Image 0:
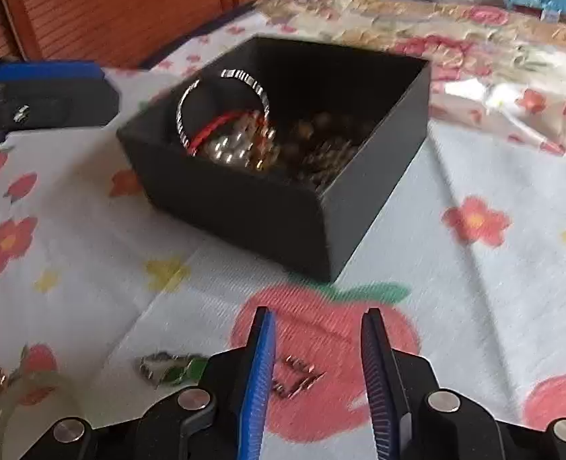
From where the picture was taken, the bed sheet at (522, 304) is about 15.9 cm away.
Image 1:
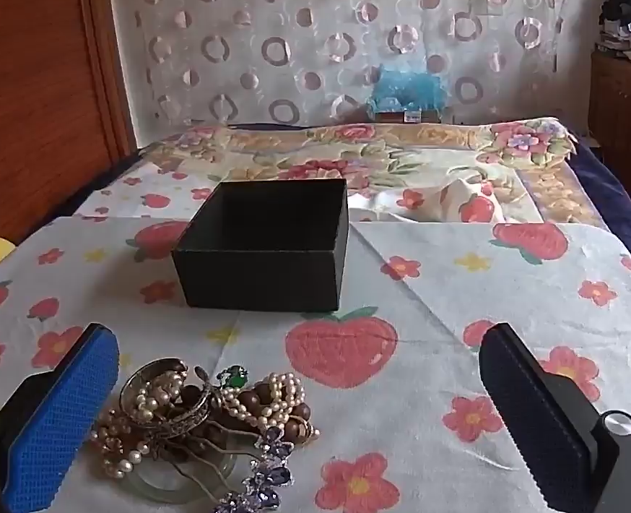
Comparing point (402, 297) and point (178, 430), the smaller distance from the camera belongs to point (178, 430).
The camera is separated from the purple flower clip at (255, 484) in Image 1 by 21.0 cm.
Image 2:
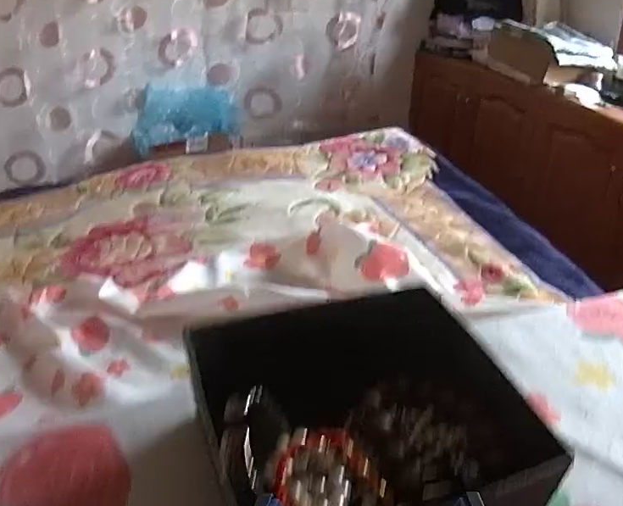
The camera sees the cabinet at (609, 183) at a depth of 135.2 cm.
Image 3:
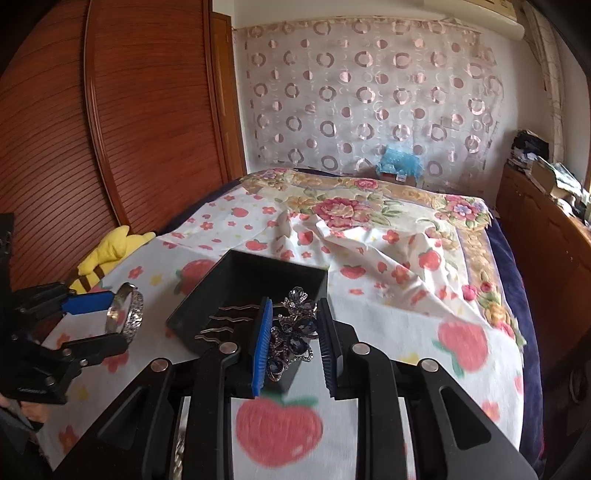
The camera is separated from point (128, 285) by 15.2 cm.
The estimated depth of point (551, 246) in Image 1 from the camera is 38.3 cm.
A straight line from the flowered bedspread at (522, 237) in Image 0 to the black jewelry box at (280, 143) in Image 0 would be 13.8 cm long.
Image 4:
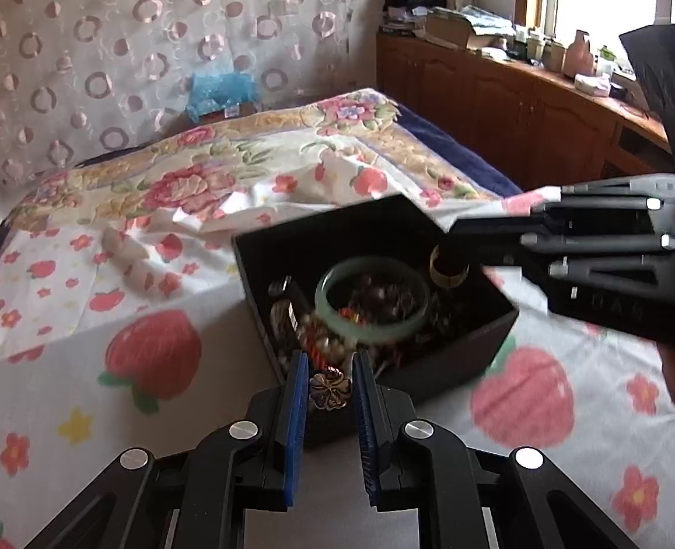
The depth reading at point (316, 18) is 160.7 cm.
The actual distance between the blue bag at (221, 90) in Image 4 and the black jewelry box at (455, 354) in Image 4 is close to 190.4 cm.
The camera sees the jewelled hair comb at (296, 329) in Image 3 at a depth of 11.5 cm.
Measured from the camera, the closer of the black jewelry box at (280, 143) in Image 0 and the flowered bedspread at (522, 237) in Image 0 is the flowered bedspread.
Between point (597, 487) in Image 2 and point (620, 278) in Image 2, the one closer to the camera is point (597, 487) in Image 2.
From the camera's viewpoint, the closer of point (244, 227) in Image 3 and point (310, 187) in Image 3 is point (244, 227) in Image 3.
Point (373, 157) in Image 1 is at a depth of 131.1 cm.
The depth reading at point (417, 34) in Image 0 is 100.6 cm.
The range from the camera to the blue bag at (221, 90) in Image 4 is 164.1 cm.
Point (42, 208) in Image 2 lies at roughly 113.0 cm from the camera.
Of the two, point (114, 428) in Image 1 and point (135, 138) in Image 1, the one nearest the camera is point (114, 428) in Image 1.
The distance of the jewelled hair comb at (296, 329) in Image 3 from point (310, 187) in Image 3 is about 118.4 cm.
